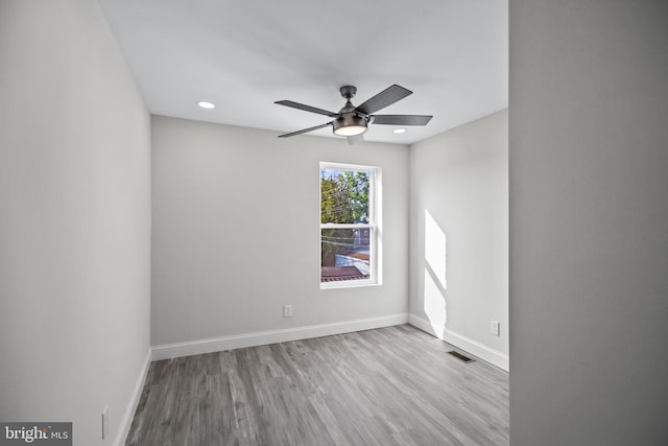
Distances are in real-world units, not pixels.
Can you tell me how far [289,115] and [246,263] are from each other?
5.70 feet

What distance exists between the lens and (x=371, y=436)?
6.95 ft

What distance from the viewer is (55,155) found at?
1104 mm

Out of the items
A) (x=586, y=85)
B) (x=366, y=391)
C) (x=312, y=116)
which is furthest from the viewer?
(x=312, y=116)

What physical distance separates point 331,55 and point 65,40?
1447mm

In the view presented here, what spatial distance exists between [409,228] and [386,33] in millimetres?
3042

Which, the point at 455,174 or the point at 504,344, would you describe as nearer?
the point at 504,344

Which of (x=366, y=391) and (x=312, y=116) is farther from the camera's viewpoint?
(x=312, y=116)

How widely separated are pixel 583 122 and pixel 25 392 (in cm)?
181

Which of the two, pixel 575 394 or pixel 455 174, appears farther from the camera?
pixel 455 174

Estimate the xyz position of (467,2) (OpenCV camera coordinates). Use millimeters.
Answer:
(691, -1143, 1616)

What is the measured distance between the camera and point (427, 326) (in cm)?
416

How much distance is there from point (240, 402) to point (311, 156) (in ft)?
9.07

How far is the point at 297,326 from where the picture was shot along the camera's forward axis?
390cm

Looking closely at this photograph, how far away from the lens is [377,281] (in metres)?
4.46

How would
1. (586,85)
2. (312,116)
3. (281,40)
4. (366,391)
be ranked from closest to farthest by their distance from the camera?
(586,85) → (281,40) → (366,391) → (312,116)

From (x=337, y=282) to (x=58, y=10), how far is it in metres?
3.64

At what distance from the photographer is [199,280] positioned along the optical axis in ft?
11.3

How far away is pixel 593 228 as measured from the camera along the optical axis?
908 millimetres

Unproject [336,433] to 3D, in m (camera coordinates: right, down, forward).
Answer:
(0.02, 1.45, 2.14)

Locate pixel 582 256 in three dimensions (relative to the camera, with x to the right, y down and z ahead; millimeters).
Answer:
(745, 100, 933)

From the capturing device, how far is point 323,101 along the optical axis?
9.71 ft

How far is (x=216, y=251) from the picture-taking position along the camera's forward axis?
3523mm
